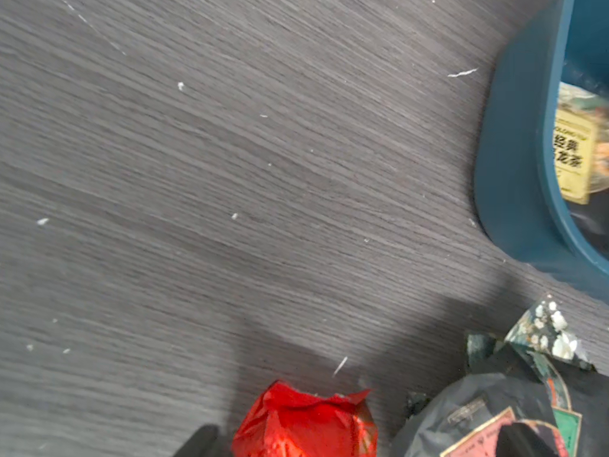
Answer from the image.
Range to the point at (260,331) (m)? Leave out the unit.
0.175
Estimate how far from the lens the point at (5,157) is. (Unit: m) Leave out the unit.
0.158
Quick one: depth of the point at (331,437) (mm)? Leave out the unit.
150
